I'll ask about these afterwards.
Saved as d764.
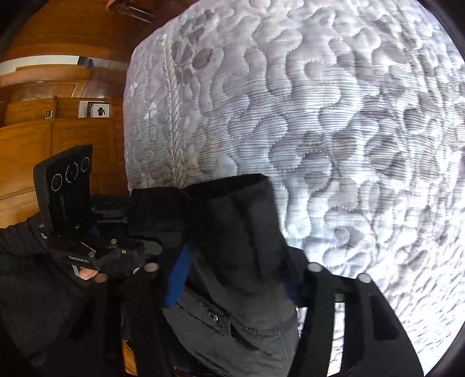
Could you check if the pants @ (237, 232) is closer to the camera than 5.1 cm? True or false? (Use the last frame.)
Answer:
false
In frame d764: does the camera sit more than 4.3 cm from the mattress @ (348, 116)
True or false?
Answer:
true
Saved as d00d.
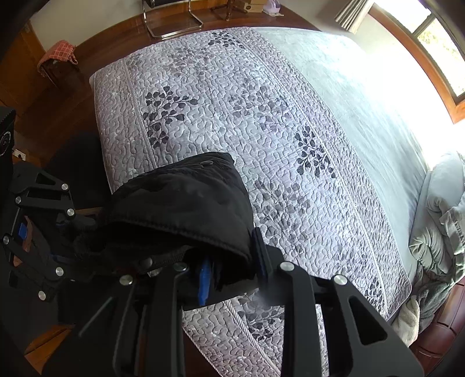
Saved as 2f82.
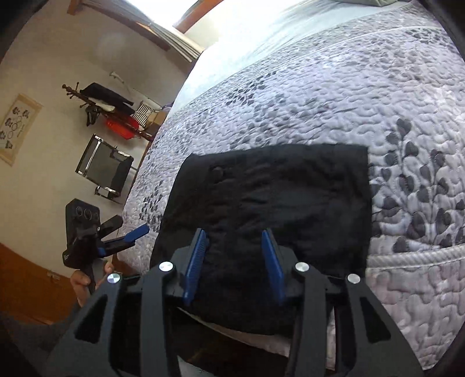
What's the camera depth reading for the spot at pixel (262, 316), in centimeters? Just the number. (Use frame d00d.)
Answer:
38.0
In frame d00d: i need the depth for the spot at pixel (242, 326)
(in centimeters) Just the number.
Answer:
37.3
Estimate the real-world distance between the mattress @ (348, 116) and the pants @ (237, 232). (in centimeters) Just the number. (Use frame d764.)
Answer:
10.7
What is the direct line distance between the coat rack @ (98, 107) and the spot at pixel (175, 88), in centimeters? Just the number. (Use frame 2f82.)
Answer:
122.2
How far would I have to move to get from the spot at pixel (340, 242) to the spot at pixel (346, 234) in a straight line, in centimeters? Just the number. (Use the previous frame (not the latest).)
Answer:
3.8
